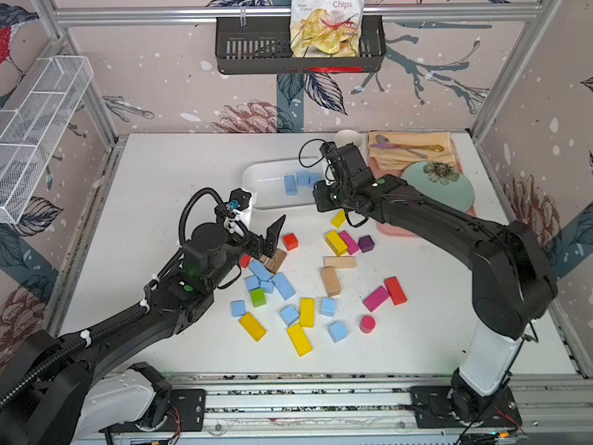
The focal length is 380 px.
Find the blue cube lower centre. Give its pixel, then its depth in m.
(288, 313), 0.855 m
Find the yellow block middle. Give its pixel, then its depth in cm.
(307, 308), 86.6 cm
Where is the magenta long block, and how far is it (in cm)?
(374, 299), 88.9 cm
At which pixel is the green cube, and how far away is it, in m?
(257, 296), 0.881 m
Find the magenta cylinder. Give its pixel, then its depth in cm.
(367, 322), 83.4 cm
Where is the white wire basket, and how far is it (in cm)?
(55, 84), 91.4 cm
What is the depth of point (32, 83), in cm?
83.9
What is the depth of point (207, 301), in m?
0.630
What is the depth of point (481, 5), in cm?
94.2
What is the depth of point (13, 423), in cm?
41.4
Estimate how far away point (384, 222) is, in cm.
66.1
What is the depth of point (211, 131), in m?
1.256
